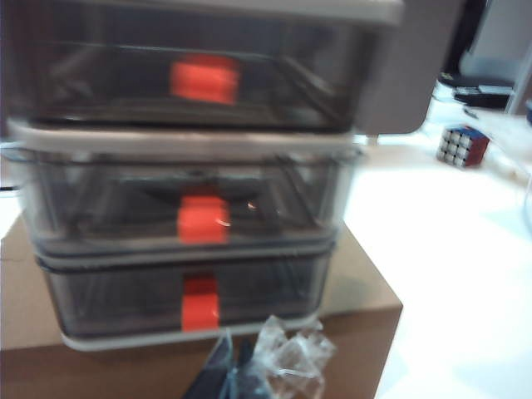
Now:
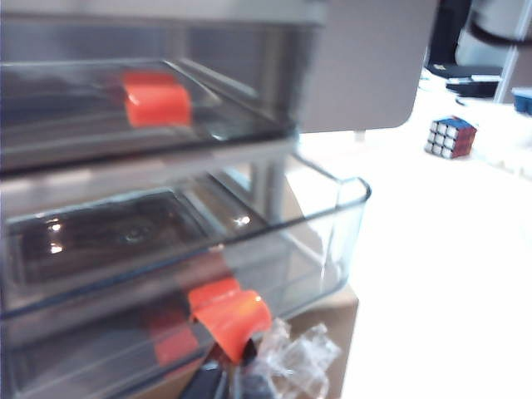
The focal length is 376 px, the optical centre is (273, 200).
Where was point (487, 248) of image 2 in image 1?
[504, 256]
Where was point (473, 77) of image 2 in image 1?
[480, 88]
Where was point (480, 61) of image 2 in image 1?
[486, 72]
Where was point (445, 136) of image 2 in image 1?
[459, 145]
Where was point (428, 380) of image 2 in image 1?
[456, 384]
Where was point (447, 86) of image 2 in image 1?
[456, 95]
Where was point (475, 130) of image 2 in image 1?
[488, 139]
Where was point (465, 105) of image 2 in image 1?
[474, 115]
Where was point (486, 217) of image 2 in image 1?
[501, 226]
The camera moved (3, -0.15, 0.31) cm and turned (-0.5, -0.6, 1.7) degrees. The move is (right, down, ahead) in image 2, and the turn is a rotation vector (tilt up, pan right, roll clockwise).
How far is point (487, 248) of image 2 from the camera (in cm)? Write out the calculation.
In image 1: (504, 256)
Lens distortion: small
With the camera's turn undone = (504, 256) rotated by (0.5, 0.6, -1.7) degrees = (511, 246)
Parallax in x = 511 - 487 = 24 px
Pixels from centre = 511 - 273 = 238 px
Depth = (focal length × move right - pixels from centre × move ahead) / parallax = (376 × 3 - 238 × 0.31) / 24 = (1128 - 73.78) / 24 = 1054.22 / 24 = 43.9 cm
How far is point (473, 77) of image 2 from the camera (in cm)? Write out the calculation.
In image 1: (480, 88)
Lens distortion: small
With the camera's turn undone = (480, 88) rotated by (0.5, 0.6, -1.7) degrees = (482, 78)
Parallax in x = 482 - 473 = 9 px, too small to triangulate
Depth ≈ 104.7 cm
